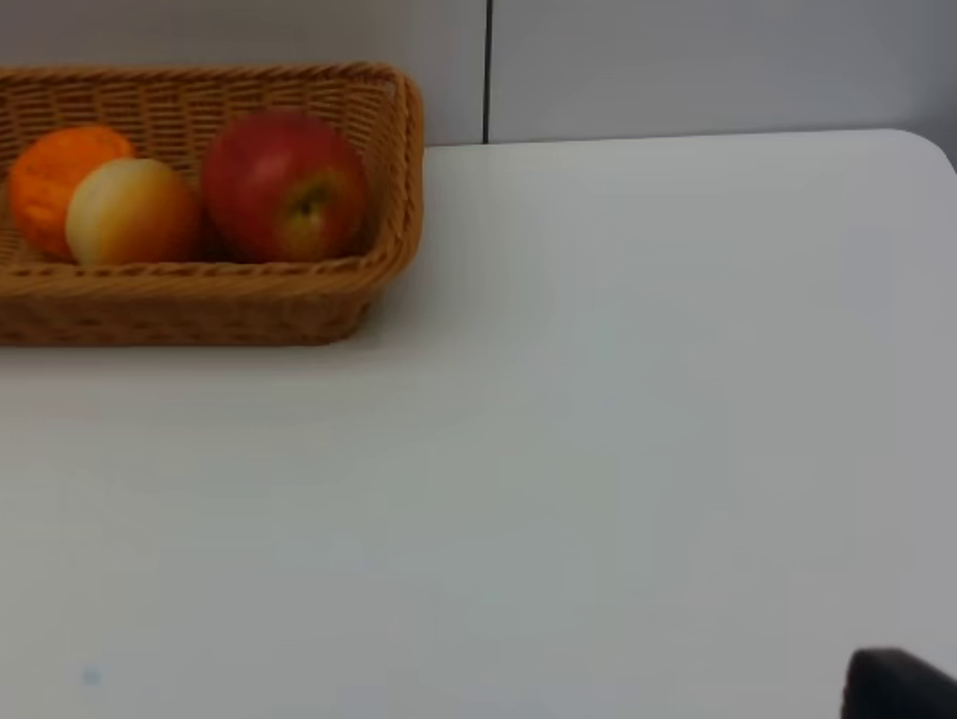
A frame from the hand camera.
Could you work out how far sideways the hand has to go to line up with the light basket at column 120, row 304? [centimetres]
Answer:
left by 13.0
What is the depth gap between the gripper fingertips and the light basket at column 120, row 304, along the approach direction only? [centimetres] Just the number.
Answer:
39.9
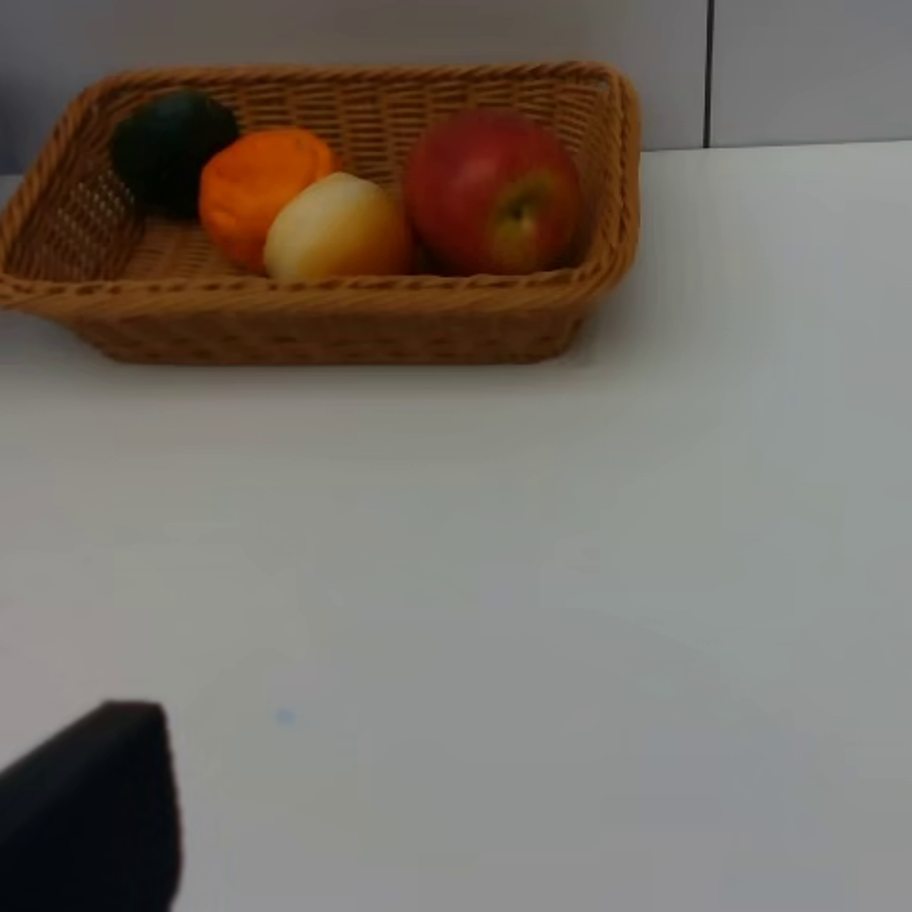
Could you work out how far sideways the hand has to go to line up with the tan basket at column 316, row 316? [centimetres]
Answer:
left by 12.9
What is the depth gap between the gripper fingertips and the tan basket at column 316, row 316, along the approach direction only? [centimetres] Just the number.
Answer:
40.1
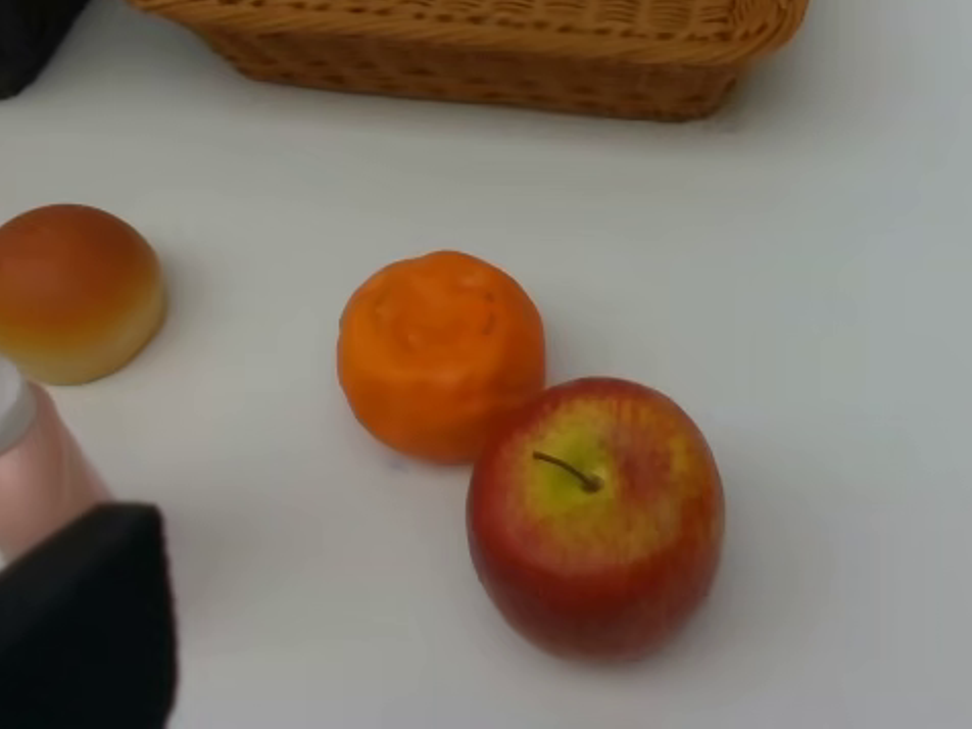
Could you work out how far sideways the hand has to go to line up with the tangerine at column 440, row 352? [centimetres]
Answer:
left by 5.7
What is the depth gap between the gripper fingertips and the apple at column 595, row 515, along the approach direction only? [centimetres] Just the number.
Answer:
19.0
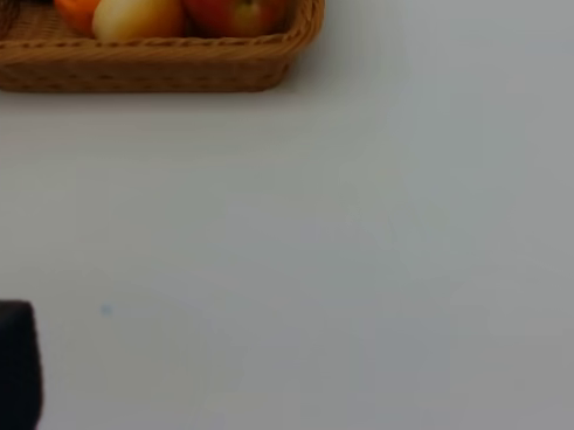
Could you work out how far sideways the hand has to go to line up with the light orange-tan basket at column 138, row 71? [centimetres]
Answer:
left by 12.4
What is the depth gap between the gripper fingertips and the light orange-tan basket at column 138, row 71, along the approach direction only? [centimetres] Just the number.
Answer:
41.5
